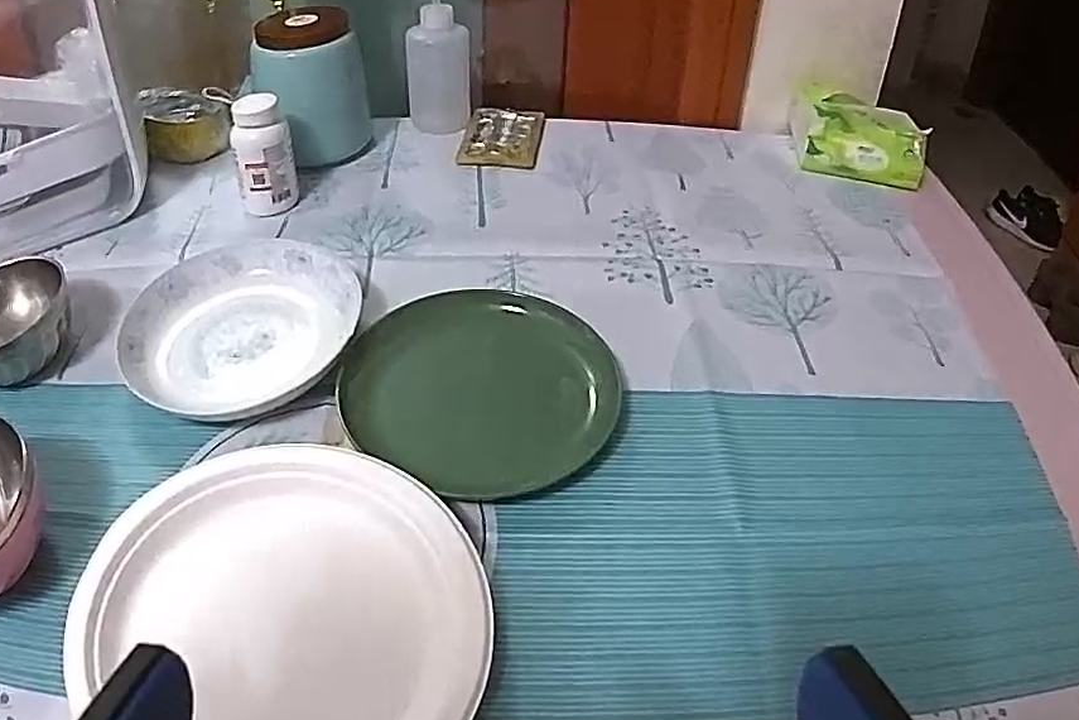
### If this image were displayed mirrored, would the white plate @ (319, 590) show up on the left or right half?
Right

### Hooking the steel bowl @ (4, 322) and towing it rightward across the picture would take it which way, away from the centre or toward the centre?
Toward the centre

